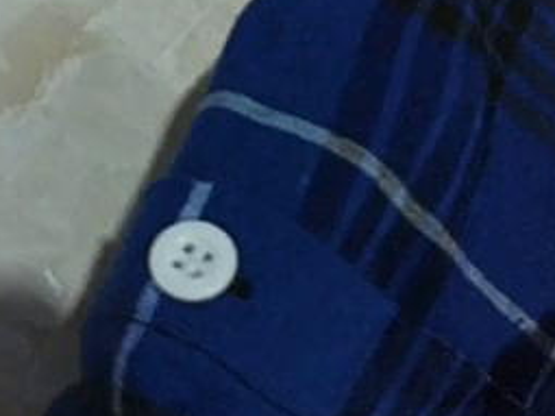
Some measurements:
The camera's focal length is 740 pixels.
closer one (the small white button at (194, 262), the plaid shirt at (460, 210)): The small white button
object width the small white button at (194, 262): 1.2 cm
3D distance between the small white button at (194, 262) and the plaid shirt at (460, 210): 5.2 cm
